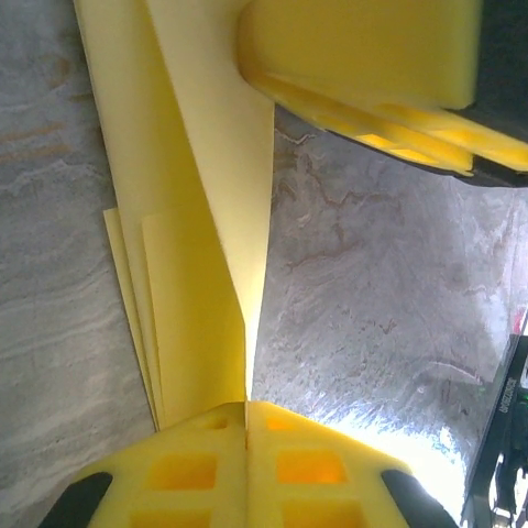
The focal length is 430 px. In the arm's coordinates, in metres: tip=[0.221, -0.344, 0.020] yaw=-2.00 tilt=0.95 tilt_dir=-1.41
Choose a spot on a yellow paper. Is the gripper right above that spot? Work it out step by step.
Yellow paper: pixel (190, 145)
Going straight down, the gripper lands at: (217, 419)
Error right in the image ≈ -0.014 m
Error up in the image ≈ 0.059 m
Image right, in the arm's axes = (cos(yaw), sin(yaw)) = (cos(-2.00), sin(-2.00)) = (-0.416, -0.909)
Image up, in the arm's axes = (-sin(yaw), cos(yaw)) = (0.909, -0.416)
Move = error right × image right + error up × image up = -0.014 × (-0.416, -0.909) + 0.059 × (0.909, -0.416) = (0.059, -0.012) m
Goal = tip + move = (0.221, -0.344) + (0.059, -0.012) = (0.280, -0.356) m
Length of the move = √(0.059² + (-0.012)²) = 0.060 m
Lined up (within 0.02 m)? 0.060 ≥ 0.02, so no
